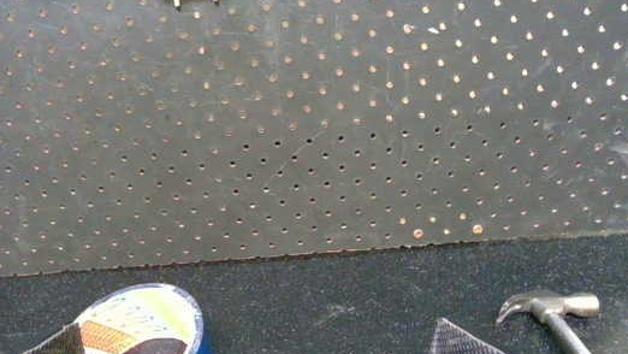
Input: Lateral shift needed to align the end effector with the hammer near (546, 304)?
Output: 19.2 cm to the right
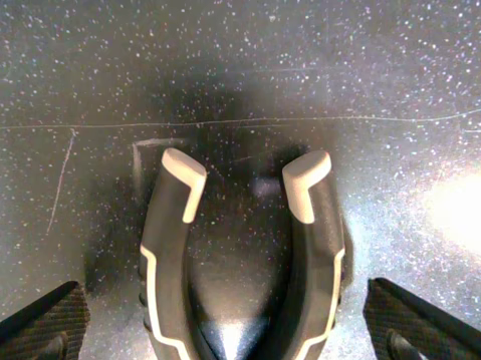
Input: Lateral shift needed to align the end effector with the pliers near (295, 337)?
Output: 2.2 cm to the right
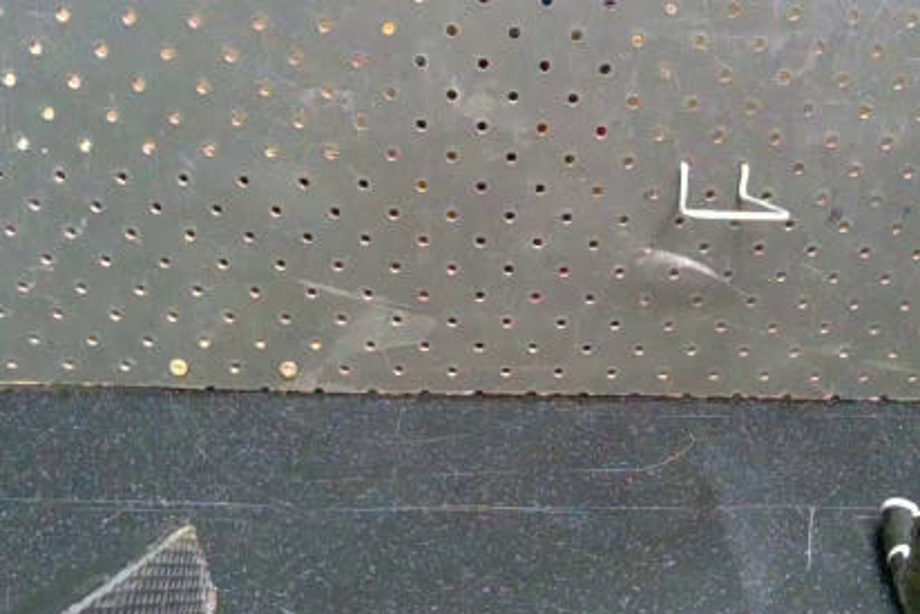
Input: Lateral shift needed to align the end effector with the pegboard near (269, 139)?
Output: 13.0 cm to the left
